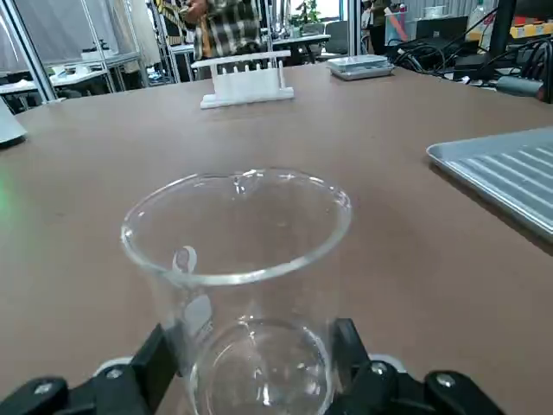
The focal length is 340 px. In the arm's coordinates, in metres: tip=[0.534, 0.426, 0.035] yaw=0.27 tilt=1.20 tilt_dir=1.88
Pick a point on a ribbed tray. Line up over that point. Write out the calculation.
Ribbed tray: pixel (507, 168)
Where the gripper would land: (263, 349)
Error right in the picture ≈ 0.238 m
Error up in the picture ≈ 0.204 m
Picture right, in the arm's axes = (cos(yaw), sin(yaw)) = (cos(0.27), sin(0.27)) = (0.964, 0.267)
Picture up, in the arm's axes = (-sin(yaw), cos(yaw)) = (-0.267, 0.964)
Move = error right × picture right + error up × picture up = 0.238 × (0.964, 0.267) + 0.204 × (-0.267, 0.964) = (0.175, 0.260) m
Goal = tip + move = (0.534, 0.426) + (0.175, 0.260) = (0.709, 0.686) m
Length of the move = √(0.175² + 0.260²) = 0.313 m
Lined up already (within 0.02 m)? 0.313 ≥ 0.02, so no
